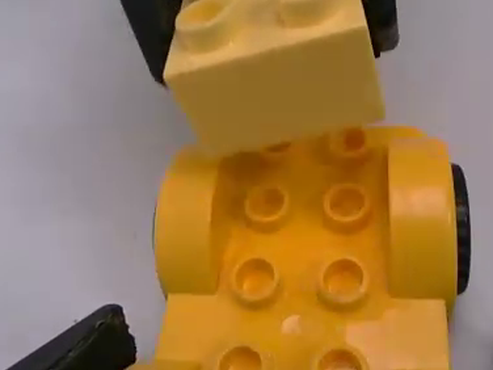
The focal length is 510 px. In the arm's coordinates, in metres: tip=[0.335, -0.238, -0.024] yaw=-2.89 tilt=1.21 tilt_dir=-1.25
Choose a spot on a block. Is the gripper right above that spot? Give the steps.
Block: pixel (274, 85)
Spot straight below the gripper: (315, 335)
Offset right in the image: about 0.001 m
Offset up in the image: about 0.024 m
Image right, in the arm's axes = (cos(yaw), sin(yaw)) = (cos(-2.89), sin(-2.89)) = (-0.969, -0.249)
Image up, in the arm's axes = (-sin(yaw), cos(yaw)) = (0.249, -0.969)
Move = offset right * image right + offset up * image up = 0.001 * (-0.969, -0.249) + 0.024 * (0.249, -0.969) = (0.005, -0.024) m
New position = tip + move = (0.335, -0.238) + (0.005, -0.024) = (0.340, -0.262) m
Length of the move = sqrt(0.005^2 + (-0.024)^2) = 0.025 m
Lined up (within 0.02 m)? 0.025 >= 0.02, so no
